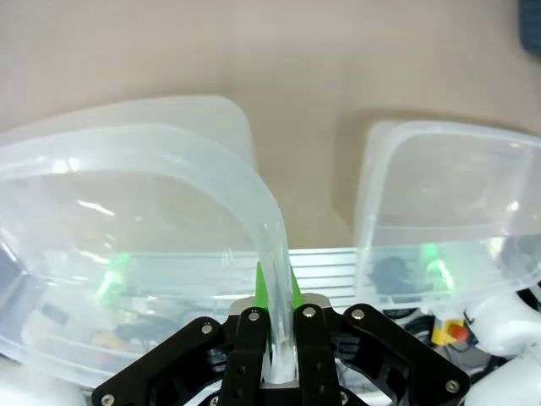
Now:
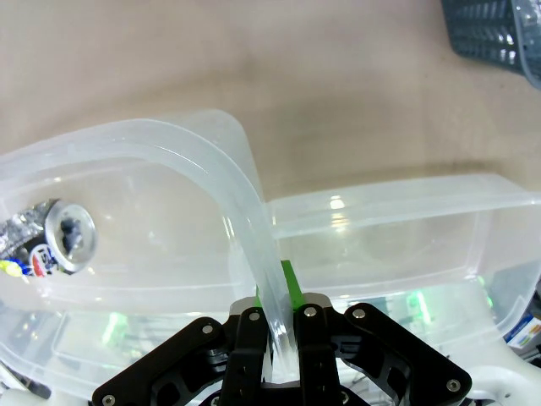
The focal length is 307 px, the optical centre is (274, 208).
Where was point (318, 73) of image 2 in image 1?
[434, 30]
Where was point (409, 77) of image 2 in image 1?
[491, 55]
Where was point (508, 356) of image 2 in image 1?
[526, 315]
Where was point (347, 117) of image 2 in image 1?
[448, 71]
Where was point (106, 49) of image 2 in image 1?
out of view
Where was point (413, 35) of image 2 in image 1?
[498, 26]
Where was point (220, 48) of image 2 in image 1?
out of view
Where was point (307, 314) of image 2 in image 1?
on the gripper
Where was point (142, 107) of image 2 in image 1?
[273, 10]
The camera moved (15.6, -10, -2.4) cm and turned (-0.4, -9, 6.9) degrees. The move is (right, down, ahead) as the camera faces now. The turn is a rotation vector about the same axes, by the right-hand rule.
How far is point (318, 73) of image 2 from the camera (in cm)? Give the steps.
Match in image 1: (434, 30)
Lens distortion: too large to triangulate
Depth by eye ~ 26.8 cm
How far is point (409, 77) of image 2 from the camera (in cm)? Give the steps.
Match in image 1: (491, 55)
Lens distortion: too large to triangulate
Depth by eye ~ 26.0 cm
